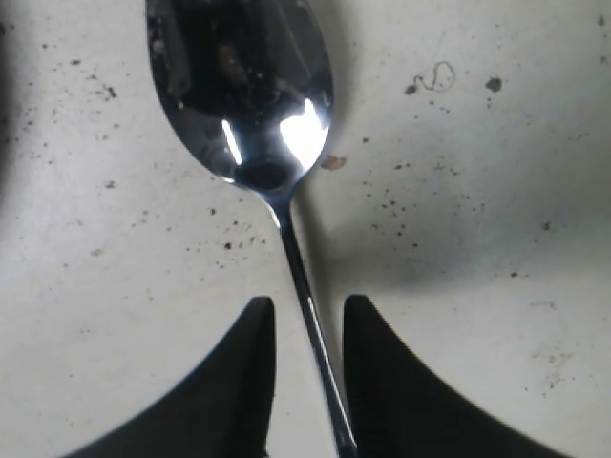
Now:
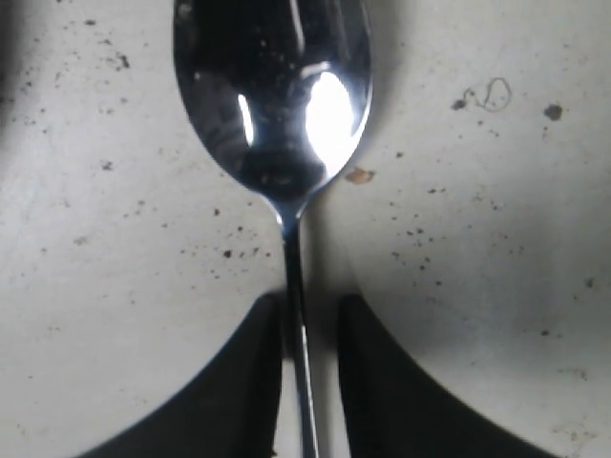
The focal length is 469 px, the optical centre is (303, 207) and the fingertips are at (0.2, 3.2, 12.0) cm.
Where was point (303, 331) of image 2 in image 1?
[310, 301]
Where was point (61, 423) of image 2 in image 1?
[103, 411]
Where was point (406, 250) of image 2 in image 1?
[383, 221]
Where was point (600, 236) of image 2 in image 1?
[550, 185]
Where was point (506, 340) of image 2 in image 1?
[481, 285]
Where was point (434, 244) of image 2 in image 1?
[407, 212]
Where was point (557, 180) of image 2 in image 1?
[505, 143]
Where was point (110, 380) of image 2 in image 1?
[141, 368]
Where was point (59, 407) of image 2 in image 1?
[99, 398]
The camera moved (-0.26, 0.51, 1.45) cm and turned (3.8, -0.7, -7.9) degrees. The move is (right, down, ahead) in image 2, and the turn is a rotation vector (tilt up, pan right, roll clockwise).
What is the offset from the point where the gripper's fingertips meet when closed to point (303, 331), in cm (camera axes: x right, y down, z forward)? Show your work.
Match in image 1: (310, 301)
Lens distortion: small
Corrected for the turn = (310, 301) rotated by (-3.8, 0.7, 7.9) degrees = (301, 334)
Disparity in y = 334 - 331 = 3 px, too small to triangulate
Estimated depth: about 11.8 cm
Right of the camera = (x - centre x) * depth / focal length = (303 - 303) * 11.8 / 469 = 0.0 cm
Down from the camera = (y - centre y) * depth / focal length = (331 - 207) * 11.8 / 469 = 3.1 cm
From the fingertips = (right, down, depth) - fingertips = (0.0, 3.1, 11.8) - (0.2, 3.2, 12.0) = (-0.2, -0.1, -0.2) cm
Would the fingertips close on that exact spot? yes
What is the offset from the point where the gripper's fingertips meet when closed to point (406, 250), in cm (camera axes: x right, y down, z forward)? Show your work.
Match in image 1: (383, 221)
Lens distortion: small
Corrected for the turn = (383, 221) rotated by (-3.8, 0.7, 7.9) degrees = (384, 264)
Disparity in x = 384 - 406 = -22 px
Pixels from centre = 384 - 303 = 81 px
Depth = (focal length * move right - pixels from centre * move ahead) / disparity = (469 * (-0.26) - 81 * 1.45) / (-22) = (-121.94 - 117.45) / (-22) = -239.39 / (-22) = 10.9 cm
Right of the camera = (x - centre x) * depth / focal length = (406 - 303) * 10.9 / 469 = 2.4 cm
Down from the camera = (y - centre y) * depth / focal length = (250 - 207) * 10.9 / 469 = 1.0 cm
From the fingertips = (right, down, depth) - fingertips = (2.4, 1.0, 10.9) - (0.2, 3.2, 12.0) = (2.2, -2.2, -1.1) cm
Would the fingertips close on that exact spot? no
